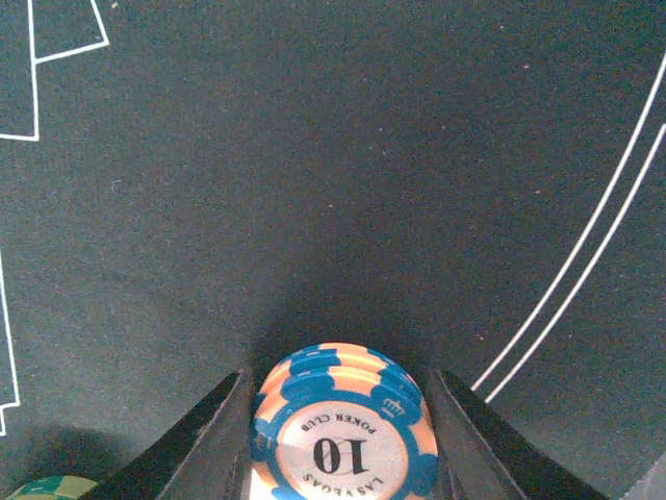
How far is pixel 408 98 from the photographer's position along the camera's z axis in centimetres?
8.7

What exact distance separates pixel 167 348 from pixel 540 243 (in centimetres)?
9.1

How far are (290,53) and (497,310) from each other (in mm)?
74

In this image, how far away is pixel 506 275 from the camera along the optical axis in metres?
0.095

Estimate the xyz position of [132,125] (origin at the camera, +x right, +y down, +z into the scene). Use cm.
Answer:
(-4.2, -2.7, 8.7)

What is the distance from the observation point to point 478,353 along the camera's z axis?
99mm

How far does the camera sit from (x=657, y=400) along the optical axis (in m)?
0.102

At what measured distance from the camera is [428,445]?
80 millimetres

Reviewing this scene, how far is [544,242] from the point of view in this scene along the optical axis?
9.3cm

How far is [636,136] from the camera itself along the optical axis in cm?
8.8

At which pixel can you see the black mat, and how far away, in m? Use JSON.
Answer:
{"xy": [312, 156], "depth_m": 0.089}

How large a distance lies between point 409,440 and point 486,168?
59 millimetres

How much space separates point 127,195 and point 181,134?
1.8 cm

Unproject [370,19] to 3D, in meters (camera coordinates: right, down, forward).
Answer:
(0.009, -0.048, 0.083)

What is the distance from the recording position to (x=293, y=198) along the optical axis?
0.091 metres
